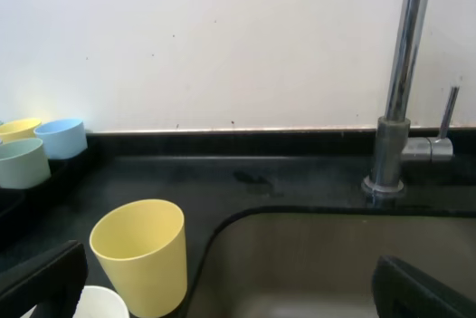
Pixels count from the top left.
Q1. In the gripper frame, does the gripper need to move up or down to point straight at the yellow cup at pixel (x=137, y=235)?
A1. Move the gripper down.

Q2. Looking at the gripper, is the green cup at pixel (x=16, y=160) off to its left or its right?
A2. Left, as far as I can tell.

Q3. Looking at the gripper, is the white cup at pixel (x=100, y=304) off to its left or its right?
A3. Left, as far as I can tell.

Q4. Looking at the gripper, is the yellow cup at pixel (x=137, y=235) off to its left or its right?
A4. Left, as far as I can tell.

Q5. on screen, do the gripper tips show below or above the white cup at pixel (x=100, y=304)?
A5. In the image, the gripper tips are above the white cup at pixel (x=100, y=304).

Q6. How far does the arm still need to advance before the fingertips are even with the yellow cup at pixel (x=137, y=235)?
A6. About 13.8 centimeters, forward only.

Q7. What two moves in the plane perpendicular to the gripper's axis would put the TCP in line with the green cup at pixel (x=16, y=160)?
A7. You'd move 28.9 centimeters to the left and 11.1 centimeters down.

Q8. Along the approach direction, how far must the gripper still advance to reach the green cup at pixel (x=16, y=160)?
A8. Approximately 27.0 centimeters.

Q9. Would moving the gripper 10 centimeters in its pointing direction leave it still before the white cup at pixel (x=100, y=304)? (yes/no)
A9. No.

